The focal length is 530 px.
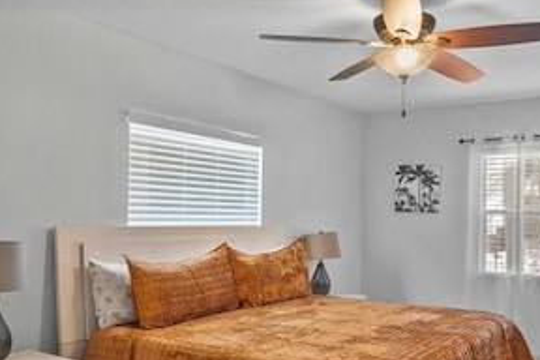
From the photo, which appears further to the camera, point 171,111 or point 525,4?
point 171,111

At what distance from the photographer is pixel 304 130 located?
5240mm

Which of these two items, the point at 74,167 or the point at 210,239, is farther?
the point at 210,239

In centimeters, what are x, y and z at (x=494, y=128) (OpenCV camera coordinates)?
(223, -51, 505)

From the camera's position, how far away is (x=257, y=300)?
3.90 metres

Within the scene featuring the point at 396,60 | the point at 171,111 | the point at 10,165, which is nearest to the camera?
the point at 396,60

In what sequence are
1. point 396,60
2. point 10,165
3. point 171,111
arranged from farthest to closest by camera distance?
point 171,111, point 10,165, point 396,60

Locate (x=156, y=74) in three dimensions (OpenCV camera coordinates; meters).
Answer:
(-0.76, -0.72, 3.99)

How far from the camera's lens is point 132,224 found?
3.84 m

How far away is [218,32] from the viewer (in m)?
3.65

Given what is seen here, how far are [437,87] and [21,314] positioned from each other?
141 inches

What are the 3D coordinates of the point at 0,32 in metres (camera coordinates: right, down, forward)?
(-1.42, -0.78, 3.25)

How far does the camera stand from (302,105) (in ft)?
17.1

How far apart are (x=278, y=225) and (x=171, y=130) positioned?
4.42ft

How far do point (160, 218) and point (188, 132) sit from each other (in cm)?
68

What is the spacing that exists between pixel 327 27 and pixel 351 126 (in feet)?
8.48

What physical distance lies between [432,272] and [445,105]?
1.75 m

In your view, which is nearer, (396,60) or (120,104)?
(396,60)

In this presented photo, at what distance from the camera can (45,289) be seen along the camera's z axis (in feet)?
10.9

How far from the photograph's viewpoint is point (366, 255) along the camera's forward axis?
591 cm

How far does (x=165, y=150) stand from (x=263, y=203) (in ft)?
3.56

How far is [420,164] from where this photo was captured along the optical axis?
555 cm

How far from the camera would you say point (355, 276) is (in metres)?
5.79
